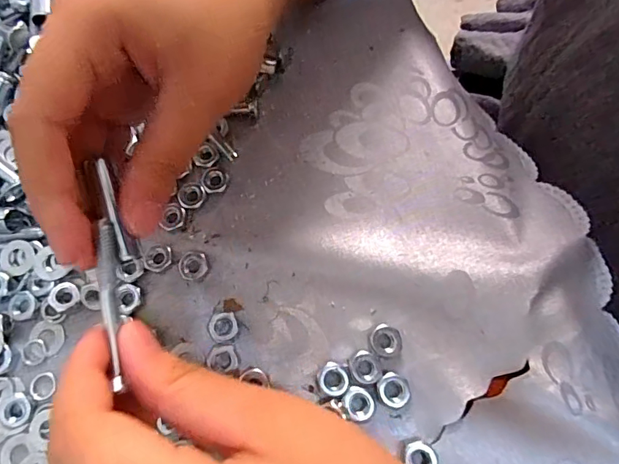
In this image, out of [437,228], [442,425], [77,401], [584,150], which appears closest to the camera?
[77,401]

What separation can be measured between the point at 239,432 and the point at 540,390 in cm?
13.2

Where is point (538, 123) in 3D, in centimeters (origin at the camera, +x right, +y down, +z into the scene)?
(14.3, -6.9, 29.2)

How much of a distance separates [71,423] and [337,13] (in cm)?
23.6

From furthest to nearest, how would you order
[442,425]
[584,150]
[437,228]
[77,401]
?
1. [584,150]
2. [437,228]
3. [442,425]
4. [77,401]

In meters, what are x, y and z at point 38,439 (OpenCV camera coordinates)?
(-0.115, 0.088, 0.188)

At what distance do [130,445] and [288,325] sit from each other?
0.344 ft

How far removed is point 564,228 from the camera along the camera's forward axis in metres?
0.231

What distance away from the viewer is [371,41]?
0.246 meters

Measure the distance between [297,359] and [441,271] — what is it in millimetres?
75

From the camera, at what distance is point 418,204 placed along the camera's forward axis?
221 mm

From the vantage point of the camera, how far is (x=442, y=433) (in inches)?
7.70

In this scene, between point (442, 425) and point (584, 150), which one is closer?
point (442, 425)

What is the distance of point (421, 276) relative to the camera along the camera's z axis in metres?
0.210

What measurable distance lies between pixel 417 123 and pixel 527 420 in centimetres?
14.0

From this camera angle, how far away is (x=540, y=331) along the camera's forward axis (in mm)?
207

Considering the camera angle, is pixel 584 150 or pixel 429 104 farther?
pixel 584 150

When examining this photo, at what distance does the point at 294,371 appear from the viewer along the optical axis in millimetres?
200

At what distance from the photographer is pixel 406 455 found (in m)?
0.193

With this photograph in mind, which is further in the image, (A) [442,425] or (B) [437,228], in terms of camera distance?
(B) [437,228]

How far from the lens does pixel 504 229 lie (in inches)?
8.67

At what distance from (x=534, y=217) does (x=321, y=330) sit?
0.386 feet

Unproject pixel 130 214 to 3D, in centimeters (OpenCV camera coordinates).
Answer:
(-6.2, -0.6, 14.9)
